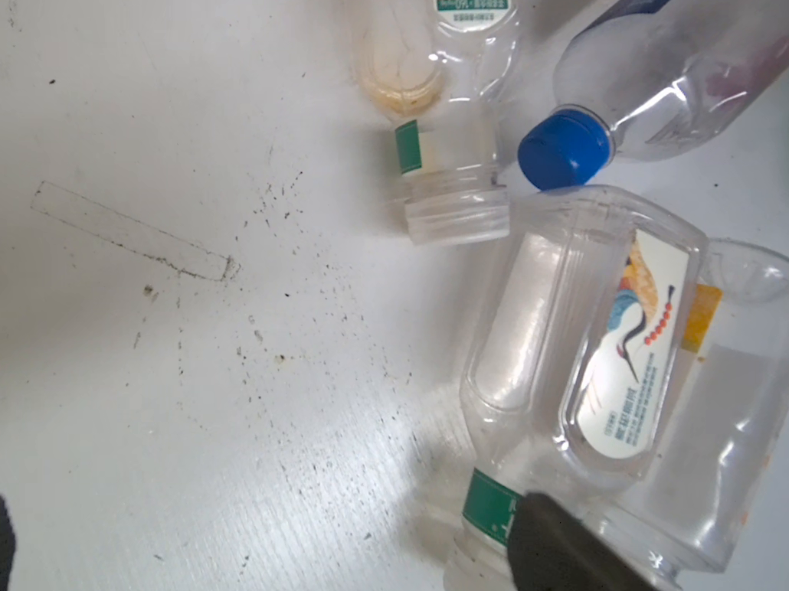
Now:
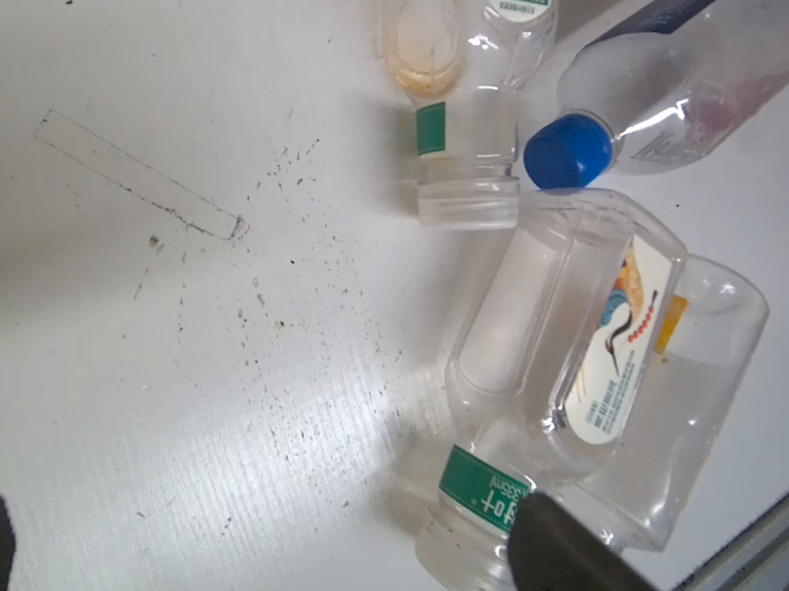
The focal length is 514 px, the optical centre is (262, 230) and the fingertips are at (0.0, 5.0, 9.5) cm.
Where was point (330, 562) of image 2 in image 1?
out of view
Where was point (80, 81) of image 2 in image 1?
[67, 151]
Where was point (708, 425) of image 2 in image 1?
[766, 426]
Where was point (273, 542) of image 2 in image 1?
[294, 579]
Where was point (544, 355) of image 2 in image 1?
[550, 367]
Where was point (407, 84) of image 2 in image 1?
[387, 104]
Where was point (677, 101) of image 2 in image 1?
[673, 81]
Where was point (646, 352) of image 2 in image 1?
[671, 353]
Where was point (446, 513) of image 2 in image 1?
[469, 541]
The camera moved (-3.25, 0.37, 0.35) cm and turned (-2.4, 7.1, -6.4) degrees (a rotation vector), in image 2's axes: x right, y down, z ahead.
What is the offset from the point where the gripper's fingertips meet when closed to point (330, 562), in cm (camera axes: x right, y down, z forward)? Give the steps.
Same point in image 1: out of view, so can't triangulate
Estimated depth ≈ 22.2 cm
Right of the camera ≈ 3.0 cm
Down from the camera ≈ 13.5 cm
From the fingertips = (right, down, depth) − fingertips = (3.0, 13.5, 22.2) − (0.0, 5.0, 9.5) = (3.0, 8.5, 12.7) cm
If I closed now, would that point be between the fingertips? no
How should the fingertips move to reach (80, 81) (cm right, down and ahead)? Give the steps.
Same point in image 1: (67, 151)
Lens distortion: small
Without the rotation = (67, 151) rotated by (2.4, -7.1, 6.4) degrees = (0, 97)
Disparity in x = 0 − 80 = -80 px
Pixels from centre = 0 − 262 = -262 px
Depth = (focal length × move right − pixels from centre × move ahead) / disparity = (514 × (-3.25) − (-262) × 0.35) / (-80) = (-1670.5 − (-91.7)) / (-80) = -1578.8 / (-80) = 19.7 cm
Right of the camera ≈ -7.0 cm
Down from the camera ≈ -5.4 cm
From the fingertips = (right, down, depth) − fingertips = (-7.0, -5.4, 19.7) − (0.0, 5.0, 9.5) = (-7.0, -10.4, 10.2) cm
If I closed now, would that point be between the fingertips? no
